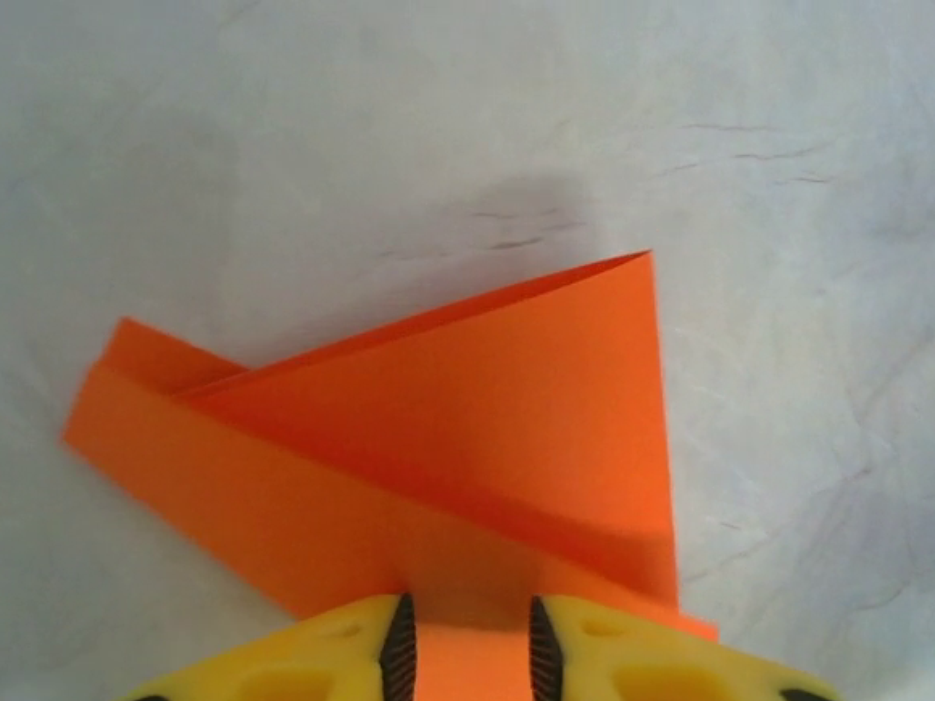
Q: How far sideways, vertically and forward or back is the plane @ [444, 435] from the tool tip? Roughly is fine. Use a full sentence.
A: Using the gripper's own axes, the move from the fingertips to the plane @ [444, 435] is 0.00 meters left, 0.02 meters up and 0.02 meters forward.
